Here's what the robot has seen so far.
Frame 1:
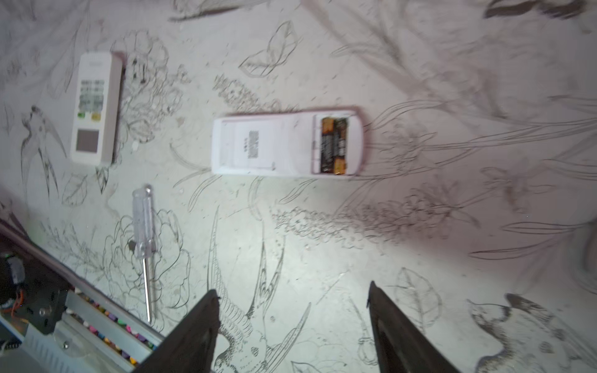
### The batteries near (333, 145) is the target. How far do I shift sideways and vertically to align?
3.6 cm to the right; 3.2 cm up

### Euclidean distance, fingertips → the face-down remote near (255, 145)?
13.8 cm

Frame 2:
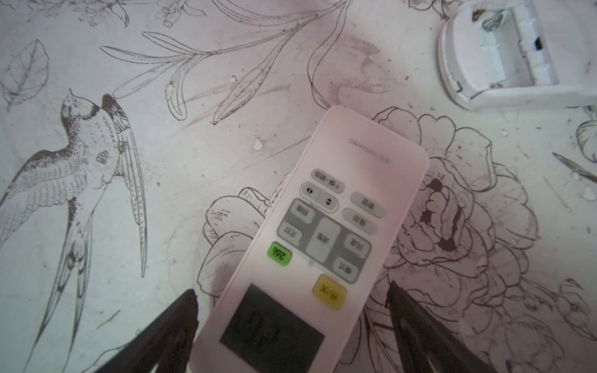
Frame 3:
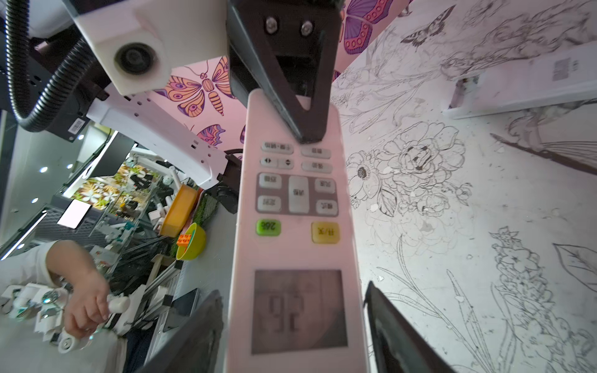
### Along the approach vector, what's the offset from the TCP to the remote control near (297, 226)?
1.2 cm

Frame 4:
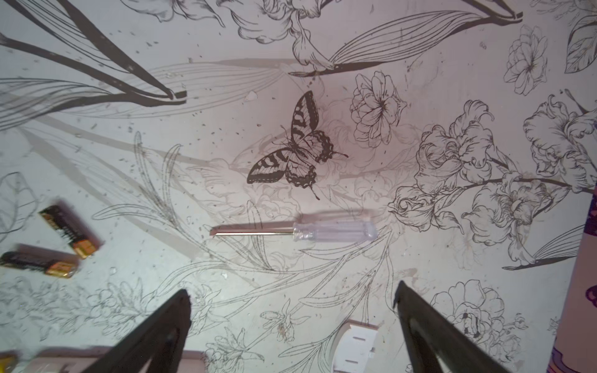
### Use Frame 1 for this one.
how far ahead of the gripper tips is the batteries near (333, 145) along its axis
11.3 cm

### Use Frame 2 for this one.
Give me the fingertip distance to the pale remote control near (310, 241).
2.7 cm

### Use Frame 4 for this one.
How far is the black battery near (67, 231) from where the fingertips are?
17.5 cm

